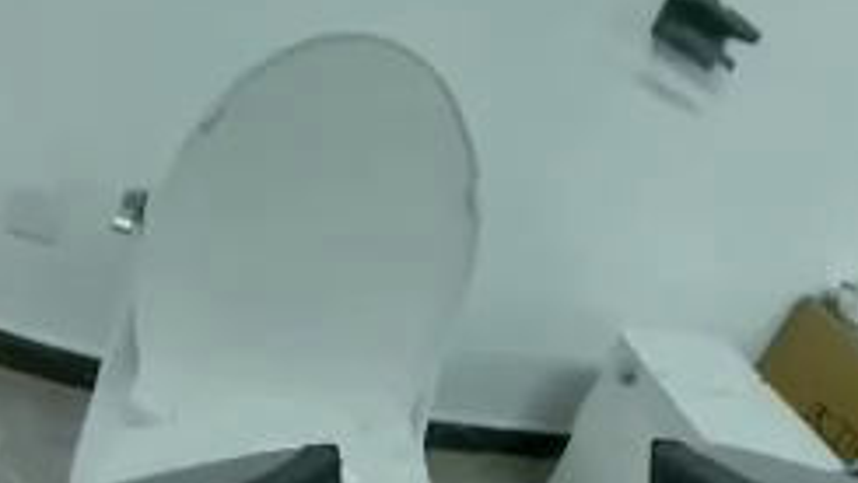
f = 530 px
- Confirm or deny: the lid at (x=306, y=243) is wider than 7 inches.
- yes
